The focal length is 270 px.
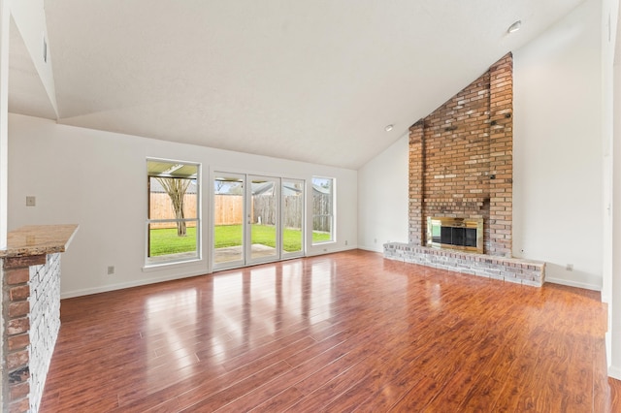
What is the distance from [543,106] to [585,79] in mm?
570

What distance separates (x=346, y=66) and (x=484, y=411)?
3959 millimetres

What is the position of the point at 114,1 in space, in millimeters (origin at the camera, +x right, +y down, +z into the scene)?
(-1696, -1780, 2361)

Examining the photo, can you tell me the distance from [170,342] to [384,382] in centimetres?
190

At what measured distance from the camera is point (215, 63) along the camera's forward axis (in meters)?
3.27

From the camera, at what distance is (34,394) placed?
62.5 inches

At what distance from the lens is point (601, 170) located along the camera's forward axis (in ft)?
13.3

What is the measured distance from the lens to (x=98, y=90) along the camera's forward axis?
10.5 ft

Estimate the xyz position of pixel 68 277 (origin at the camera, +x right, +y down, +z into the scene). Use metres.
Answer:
(-3.24, 0.95, 3.64)

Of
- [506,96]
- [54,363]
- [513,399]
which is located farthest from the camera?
[506,96]

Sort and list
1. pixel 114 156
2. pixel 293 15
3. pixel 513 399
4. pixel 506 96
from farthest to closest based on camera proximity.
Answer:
1. pixel 506 96
2. pixel 114 156
3. pixel 293 15
4. pixel 513 399

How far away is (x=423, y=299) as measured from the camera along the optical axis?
3.62m

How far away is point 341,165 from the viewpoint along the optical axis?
7066 millimetres

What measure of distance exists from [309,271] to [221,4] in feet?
13.3

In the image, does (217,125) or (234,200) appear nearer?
(217,125)

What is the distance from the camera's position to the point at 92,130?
380 cm

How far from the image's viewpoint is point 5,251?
137 centimetres

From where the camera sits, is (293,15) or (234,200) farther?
(234,200)

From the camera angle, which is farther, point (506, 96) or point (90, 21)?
point (506, 96)

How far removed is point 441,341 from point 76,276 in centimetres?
455

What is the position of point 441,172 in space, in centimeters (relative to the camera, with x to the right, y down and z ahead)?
(284, -74, 588)

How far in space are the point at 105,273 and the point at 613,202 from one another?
5.60 metres

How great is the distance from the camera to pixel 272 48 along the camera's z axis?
327 cm
